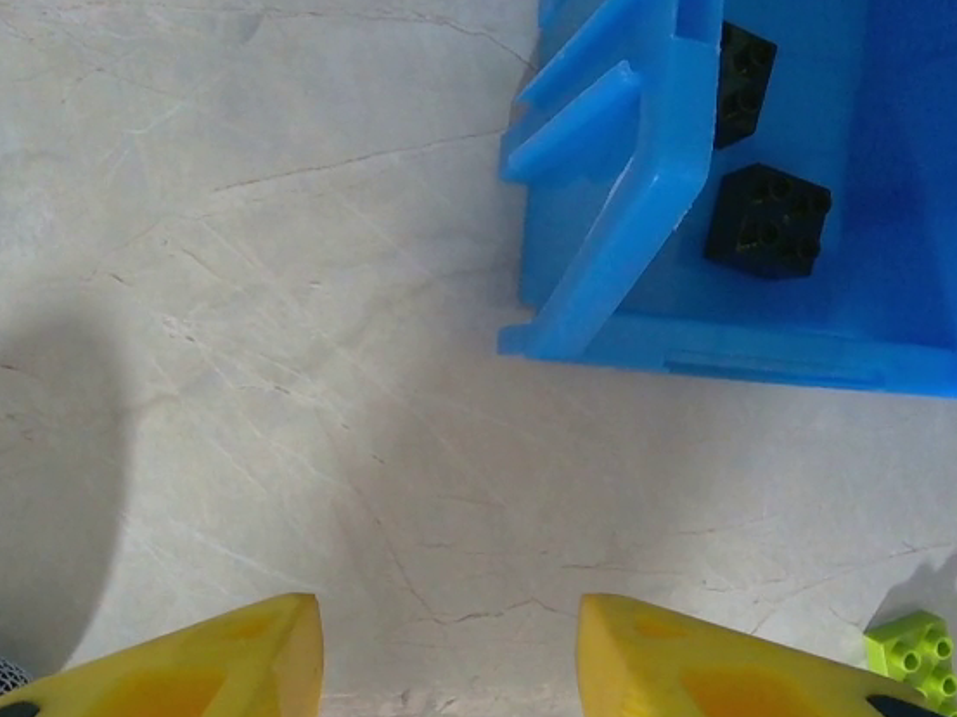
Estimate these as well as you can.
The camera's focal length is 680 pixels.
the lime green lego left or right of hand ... Right
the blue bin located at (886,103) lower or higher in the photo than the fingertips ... Higher
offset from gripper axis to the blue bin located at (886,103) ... Right: 160mm / up: 54mm
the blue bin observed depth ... 242mm
